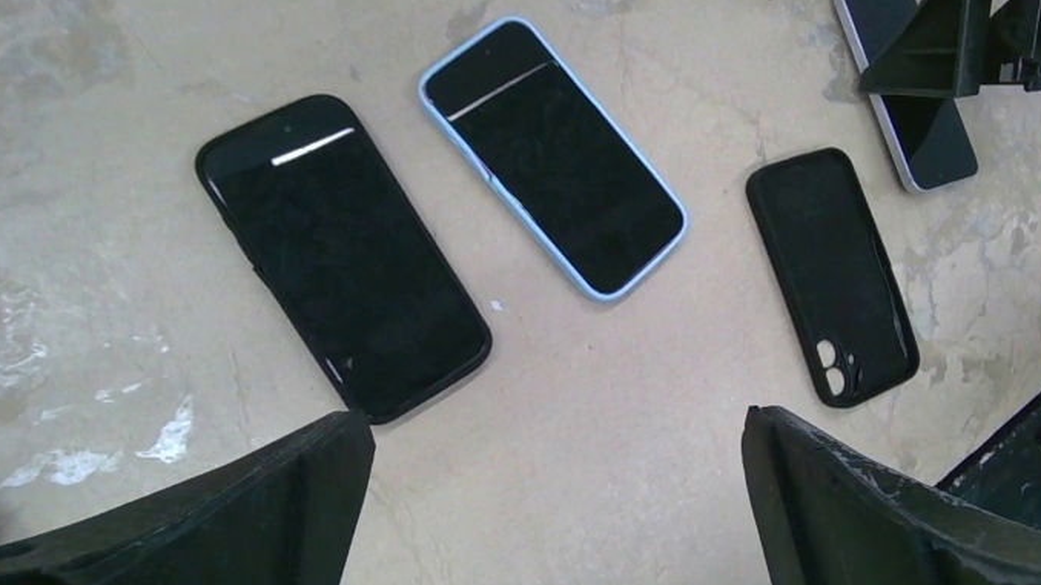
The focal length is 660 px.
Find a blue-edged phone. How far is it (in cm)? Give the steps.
Position in the image: (555, 151)
Edge pixels: (462, 46), (651, 271)
Span in pixels = √((651 − 462)² + (271 − 46)²) = 294 px
Actual span ≈ 15.2 cm
Distance from the camera = focal length × actual span / span in pixels = 660 × 15.2 / 294 = 34.1 cm
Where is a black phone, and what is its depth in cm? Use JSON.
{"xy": [340, 275], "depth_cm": 30.6}
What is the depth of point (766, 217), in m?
0.389
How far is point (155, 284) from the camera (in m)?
0.291
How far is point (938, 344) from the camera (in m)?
0.426
